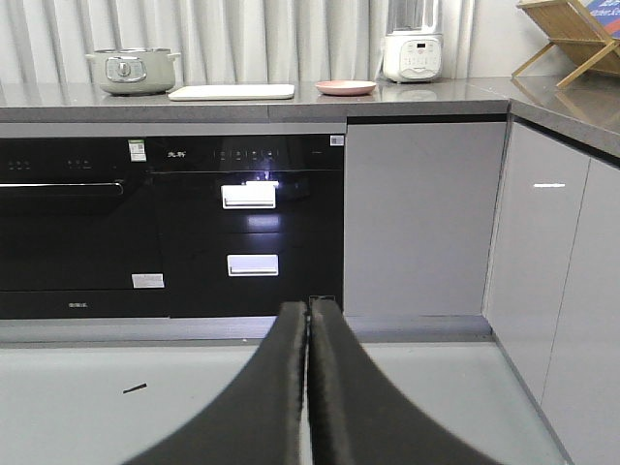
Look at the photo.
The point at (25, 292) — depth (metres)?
Approx. 1.58 m.
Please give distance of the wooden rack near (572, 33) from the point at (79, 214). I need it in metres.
Approx. 1.68 m.
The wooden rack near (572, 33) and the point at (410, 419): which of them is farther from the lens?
The wooden rack near (572, 33).
